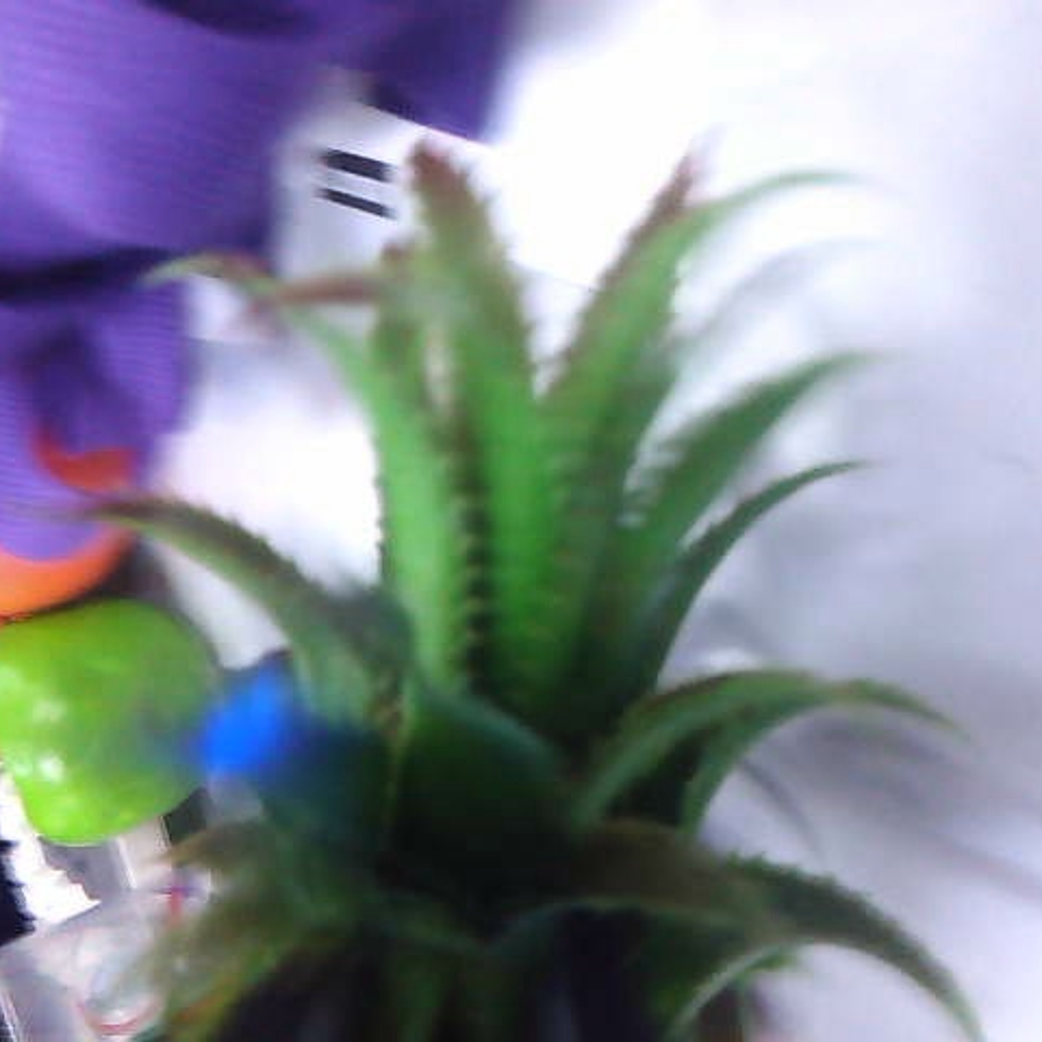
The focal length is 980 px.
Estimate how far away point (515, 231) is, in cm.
14.8
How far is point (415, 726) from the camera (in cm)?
8.4
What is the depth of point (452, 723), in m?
0.083
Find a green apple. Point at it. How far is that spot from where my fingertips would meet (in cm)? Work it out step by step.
Where the fingertips would meet: at (456, 902), depth ≈ 9.6 cm
Green apple: at (83, 719), depth ≈ 30.4 cm
Forward = object depth - fingertip depth = 30.4 - 9.6 = 20.8 cm
Right of the fingertips ≈ -13.4 cm
Down from the fingertips ≈ 2.5 cm
Straight-line distance = √(forward² + right² + down²) = √(20.8² + (-13.4)² + 2.5²) = 24.9 cm
